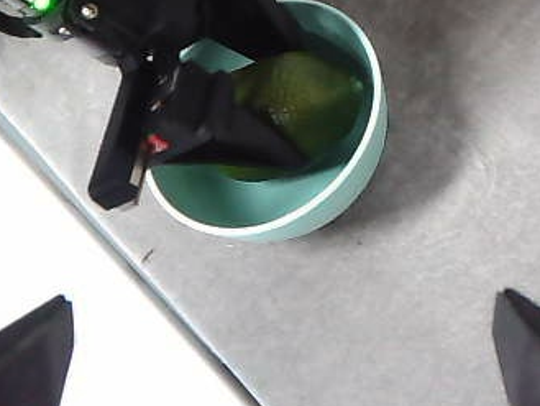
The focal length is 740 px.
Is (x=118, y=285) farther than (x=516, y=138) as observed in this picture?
Yes

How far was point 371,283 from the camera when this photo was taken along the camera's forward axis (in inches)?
13.65

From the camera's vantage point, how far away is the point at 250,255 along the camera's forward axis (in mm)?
378

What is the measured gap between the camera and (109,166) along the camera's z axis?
10.79 inches

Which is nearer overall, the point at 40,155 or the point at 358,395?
the point at 358,395

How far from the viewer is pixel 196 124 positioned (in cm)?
27.5

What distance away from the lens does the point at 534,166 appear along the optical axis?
12.97 inches

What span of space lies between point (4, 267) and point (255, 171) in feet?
0.612

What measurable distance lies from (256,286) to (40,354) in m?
0.264

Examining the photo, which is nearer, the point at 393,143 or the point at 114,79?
the point at 393,143

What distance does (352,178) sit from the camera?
294 mm

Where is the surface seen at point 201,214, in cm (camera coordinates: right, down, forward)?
(-3.1, 0.5, 33.1)

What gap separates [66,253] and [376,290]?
0.600ft

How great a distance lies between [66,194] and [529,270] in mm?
267

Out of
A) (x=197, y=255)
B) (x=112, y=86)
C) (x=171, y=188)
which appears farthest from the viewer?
(x=112, y=86)

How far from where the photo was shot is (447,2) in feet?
1.216

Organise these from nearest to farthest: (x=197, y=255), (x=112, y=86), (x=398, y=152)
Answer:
(x=398, y=152), (x=197, y=255), (x=112, y=86)

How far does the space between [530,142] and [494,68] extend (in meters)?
0.042

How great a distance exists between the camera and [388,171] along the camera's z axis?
359 mm

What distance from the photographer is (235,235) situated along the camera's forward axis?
0.303 m

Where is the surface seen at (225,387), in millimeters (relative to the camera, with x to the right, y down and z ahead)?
(-21, 87, 362)

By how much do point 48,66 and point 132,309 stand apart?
18.1cm

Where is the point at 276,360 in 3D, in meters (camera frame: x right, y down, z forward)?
(0.003, 0.074, 0.356)
